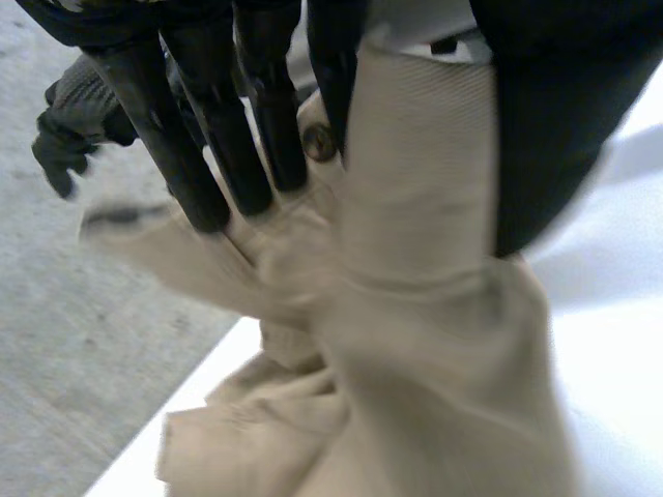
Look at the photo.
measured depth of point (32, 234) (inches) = 23.5
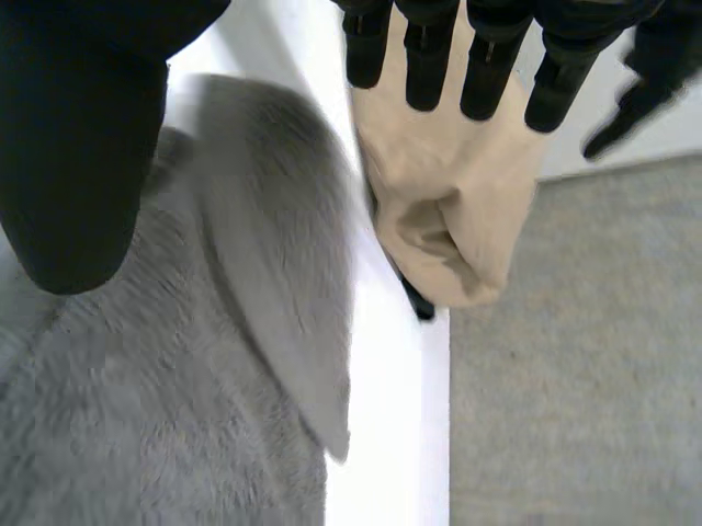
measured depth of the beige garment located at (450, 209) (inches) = 16.2
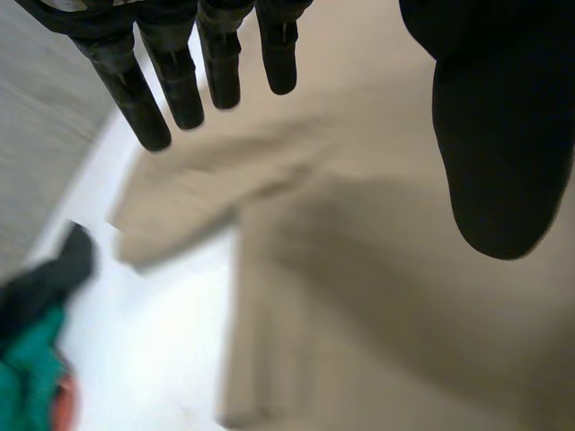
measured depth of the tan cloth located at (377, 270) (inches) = 9.1
